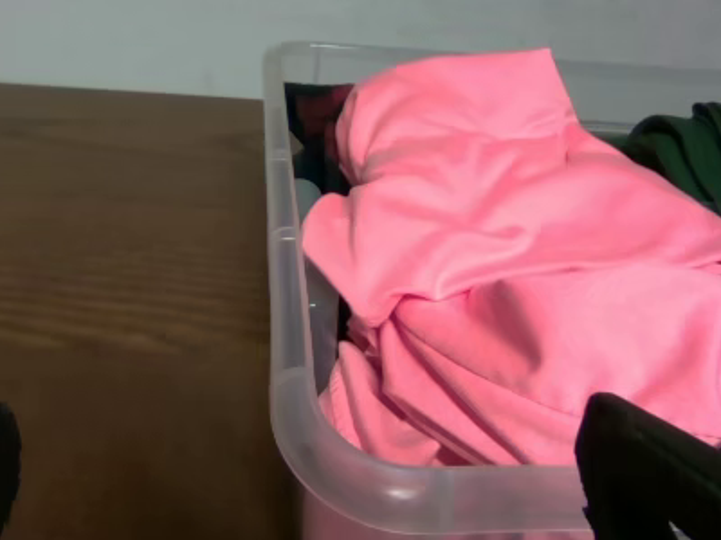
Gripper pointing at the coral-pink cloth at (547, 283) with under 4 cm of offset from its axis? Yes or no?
No.
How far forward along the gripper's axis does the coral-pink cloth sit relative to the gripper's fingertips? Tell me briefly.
6.2 cm forward.
